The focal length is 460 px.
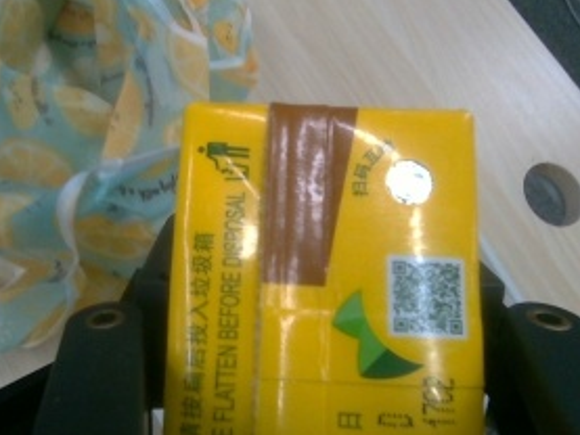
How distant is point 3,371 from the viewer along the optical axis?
238 mm

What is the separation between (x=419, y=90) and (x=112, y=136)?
0.232 metres

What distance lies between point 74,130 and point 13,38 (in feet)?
0.259

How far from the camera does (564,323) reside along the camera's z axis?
7.5 centimetres

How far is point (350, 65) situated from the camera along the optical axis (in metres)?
0.342

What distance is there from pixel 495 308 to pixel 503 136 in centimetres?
31.4

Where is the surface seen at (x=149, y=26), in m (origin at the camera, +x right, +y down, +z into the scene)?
(-0.075, -0.102, 0.236)

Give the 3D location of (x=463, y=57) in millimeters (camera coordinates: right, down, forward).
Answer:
(137, -127, 368)

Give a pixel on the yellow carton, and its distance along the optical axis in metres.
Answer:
(325,281), 0.075 metres

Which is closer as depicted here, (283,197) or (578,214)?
(283,197)

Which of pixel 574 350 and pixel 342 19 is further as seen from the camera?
pixel 342 19

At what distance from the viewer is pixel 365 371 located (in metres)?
0.073

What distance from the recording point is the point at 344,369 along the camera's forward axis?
7.3 centimetres

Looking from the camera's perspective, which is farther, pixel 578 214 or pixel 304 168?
pixel 578 214

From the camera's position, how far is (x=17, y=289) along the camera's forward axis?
0.698 feet

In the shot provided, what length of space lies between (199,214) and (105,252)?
0.562 ft

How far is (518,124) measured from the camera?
0.364 m

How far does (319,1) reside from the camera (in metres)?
0.351
